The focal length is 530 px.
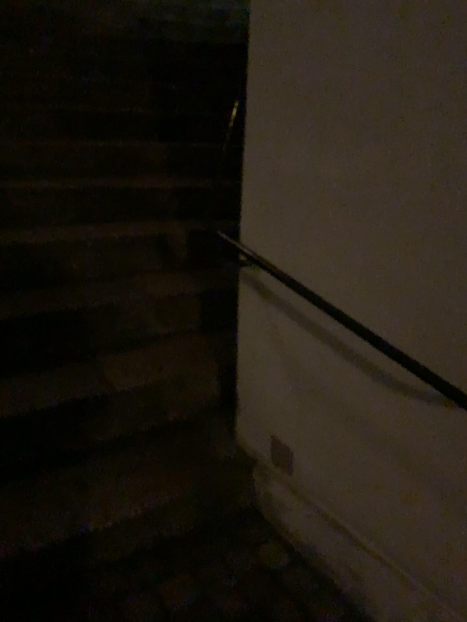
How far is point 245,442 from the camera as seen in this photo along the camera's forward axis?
1709 millimetres

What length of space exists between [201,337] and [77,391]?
0.58m

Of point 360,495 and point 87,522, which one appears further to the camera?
point 87,522

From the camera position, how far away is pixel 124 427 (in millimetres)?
1794

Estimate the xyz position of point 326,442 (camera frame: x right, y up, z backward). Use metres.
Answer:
(0.25, -0.37, -1.39)

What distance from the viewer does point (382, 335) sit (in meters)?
1.18

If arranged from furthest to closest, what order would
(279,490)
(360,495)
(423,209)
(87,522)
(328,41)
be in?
(279,490), (87,522), (360,495), (328,41), (423,209)

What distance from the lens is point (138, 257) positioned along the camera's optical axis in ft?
7.60

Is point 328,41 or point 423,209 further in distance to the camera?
point 328,41

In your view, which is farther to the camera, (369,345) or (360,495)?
(360,495)

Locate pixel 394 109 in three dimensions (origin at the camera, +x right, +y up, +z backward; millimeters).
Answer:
(324, 392, -1055)

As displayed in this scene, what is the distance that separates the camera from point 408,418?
1160 mm

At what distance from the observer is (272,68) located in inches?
51.9

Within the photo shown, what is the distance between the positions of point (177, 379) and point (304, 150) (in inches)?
37.6

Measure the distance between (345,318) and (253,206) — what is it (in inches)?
20.7

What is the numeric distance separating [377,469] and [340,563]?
1.10 feet

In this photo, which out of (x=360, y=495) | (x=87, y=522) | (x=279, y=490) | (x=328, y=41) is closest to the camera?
(x=328, y=41)

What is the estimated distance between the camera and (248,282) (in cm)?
156

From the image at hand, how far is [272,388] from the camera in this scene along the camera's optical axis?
1.54 metres

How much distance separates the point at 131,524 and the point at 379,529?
0.67m

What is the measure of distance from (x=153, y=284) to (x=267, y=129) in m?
1.00

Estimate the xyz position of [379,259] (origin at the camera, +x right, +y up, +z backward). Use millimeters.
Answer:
(323, 97, -1154)

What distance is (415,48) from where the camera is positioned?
3.26 ft
